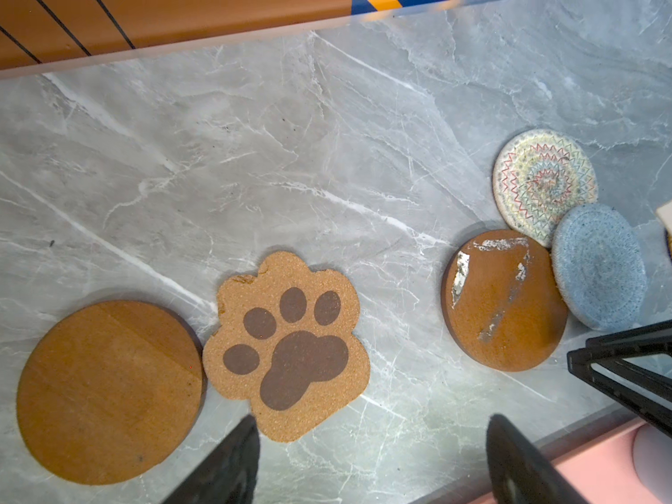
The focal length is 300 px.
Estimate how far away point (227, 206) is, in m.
0.237
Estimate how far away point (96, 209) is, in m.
0.223
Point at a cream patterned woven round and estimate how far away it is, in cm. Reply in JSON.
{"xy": [544, 179], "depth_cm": 27.7}
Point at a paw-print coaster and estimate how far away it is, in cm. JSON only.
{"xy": [285, 357], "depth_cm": 22.0}
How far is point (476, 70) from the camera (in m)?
0.291
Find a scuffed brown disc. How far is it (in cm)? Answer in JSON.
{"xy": [113, 376], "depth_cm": 19.9}
